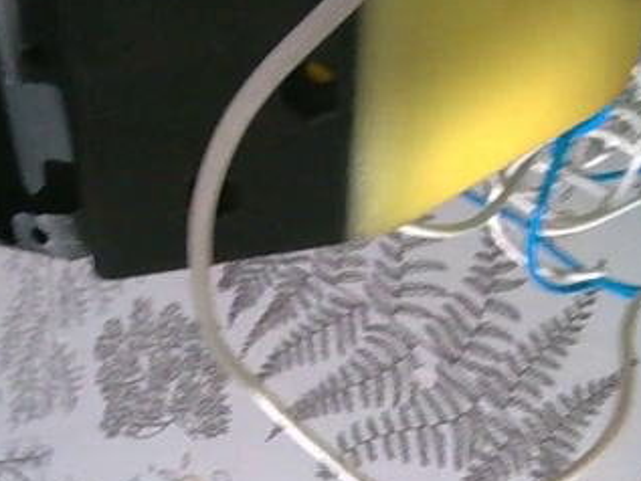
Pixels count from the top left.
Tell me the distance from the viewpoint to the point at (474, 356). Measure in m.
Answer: Approx. 0.219m.
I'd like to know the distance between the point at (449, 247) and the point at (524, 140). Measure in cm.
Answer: Approx. 15.0cm.
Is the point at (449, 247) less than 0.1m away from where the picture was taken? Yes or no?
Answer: No.
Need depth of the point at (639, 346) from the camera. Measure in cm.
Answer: Approx. 19.6cm.
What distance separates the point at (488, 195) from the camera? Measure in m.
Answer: Approx. 0.230m.
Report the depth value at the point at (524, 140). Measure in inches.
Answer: Approx. 3.4in.
